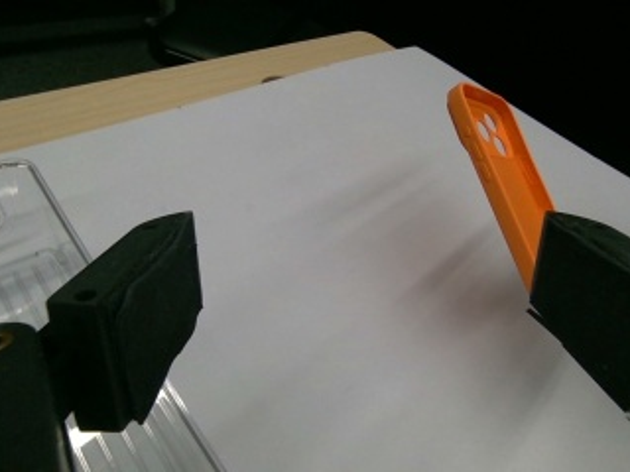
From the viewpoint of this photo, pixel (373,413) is 0.25 metres away.
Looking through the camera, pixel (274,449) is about 0.23 metres away.
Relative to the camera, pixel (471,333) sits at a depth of 0.31 metres.
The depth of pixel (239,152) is 0.39 metres.
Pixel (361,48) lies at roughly 0.64 metres from the camera.
